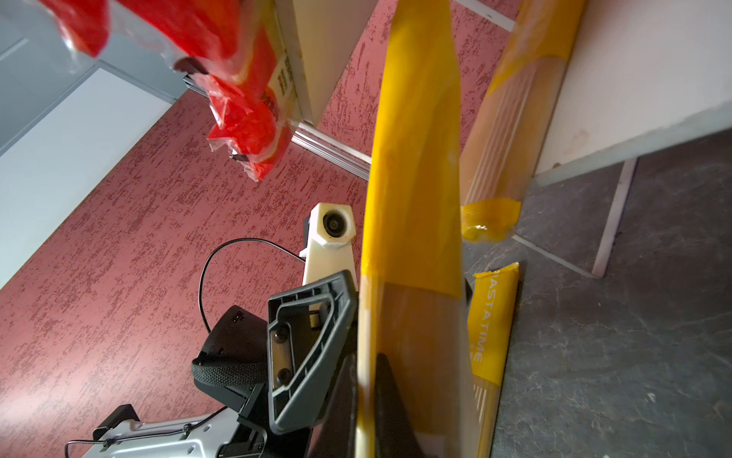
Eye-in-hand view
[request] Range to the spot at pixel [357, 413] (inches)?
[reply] about 2.9in
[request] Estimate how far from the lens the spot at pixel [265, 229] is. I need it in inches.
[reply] about 30.4in
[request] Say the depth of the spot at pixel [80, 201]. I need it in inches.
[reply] about 27.3in
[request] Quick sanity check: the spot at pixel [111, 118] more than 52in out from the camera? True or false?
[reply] false
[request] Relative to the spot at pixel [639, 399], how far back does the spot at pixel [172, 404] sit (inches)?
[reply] about 15.9in
